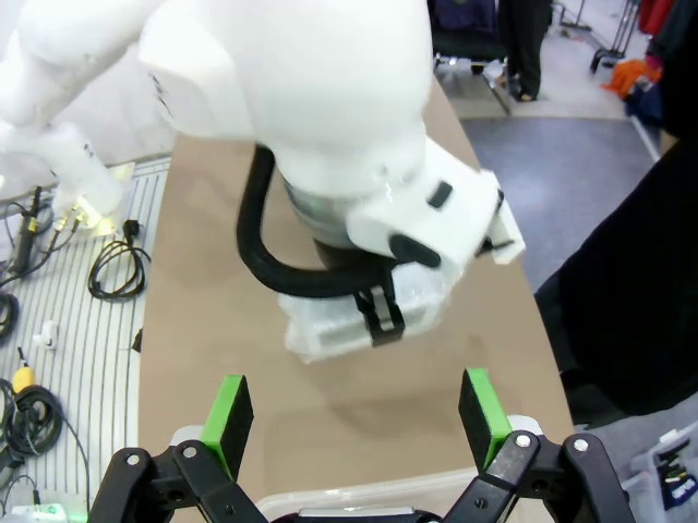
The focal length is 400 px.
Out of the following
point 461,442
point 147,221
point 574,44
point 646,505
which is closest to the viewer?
point 461,442

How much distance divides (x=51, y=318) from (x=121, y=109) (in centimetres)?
138.5

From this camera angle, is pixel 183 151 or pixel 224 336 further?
pixel 183 151

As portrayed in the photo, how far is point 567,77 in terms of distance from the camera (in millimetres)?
2465

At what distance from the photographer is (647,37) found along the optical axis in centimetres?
284.4

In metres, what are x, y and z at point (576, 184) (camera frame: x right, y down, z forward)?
(1.234, -0.461, 1.889)

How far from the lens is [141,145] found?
6.142 ft

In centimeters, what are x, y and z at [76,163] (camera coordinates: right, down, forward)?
(-59.9, -23.2, 71.0)

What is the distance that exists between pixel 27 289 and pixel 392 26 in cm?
104.6

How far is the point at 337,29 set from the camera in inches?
5.04

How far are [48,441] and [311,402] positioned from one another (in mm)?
568

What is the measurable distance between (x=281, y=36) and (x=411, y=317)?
11.94 inches

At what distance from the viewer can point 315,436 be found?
1.549 ft

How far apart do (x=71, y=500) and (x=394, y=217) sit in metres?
0.768

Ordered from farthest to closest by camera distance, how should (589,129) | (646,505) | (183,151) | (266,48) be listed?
(589,129) → (646,505) → (183,151) → (266,48)

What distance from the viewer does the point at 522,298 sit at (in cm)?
55.5

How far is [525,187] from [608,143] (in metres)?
0.872

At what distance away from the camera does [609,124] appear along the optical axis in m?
2.172

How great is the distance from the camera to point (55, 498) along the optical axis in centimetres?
51.0

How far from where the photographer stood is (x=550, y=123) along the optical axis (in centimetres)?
215.0

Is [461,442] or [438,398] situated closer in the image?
[461,442]

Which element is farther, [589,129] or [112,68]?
[589,129]

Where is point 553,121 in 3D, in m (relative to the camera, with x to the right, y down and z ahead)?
(1.287, -0.934, 2.163)
